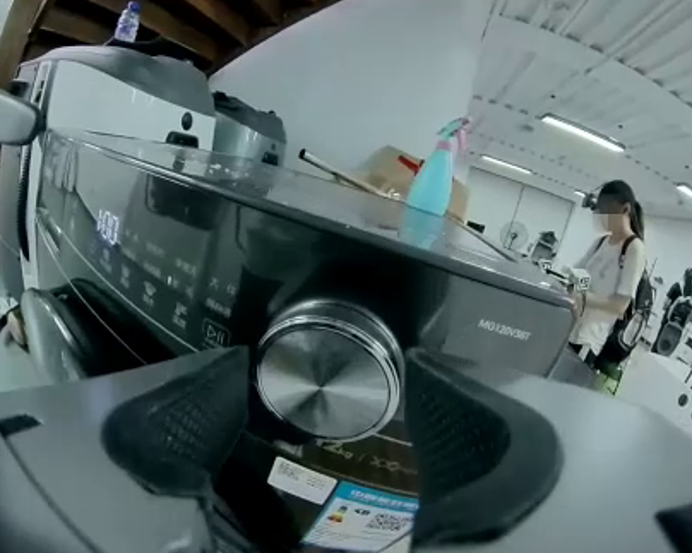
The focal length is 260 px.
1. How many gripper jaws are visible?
Two gripper jaws are visible.
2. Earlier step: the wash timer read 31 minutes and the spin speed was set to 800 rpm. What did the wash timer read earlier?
The wash timer read 31 minutes.
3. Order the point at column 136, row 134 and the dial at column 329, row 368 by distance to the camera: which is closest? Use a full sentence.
Between the point at column 136, row 134 and the dial at column 329, row 368, the one that comes first in depth is the dial at column 329, row 368.
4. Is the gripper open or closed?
It is open.
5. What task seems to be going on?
The gripper seems to be about to grasp or turn the knob on a washing machine.
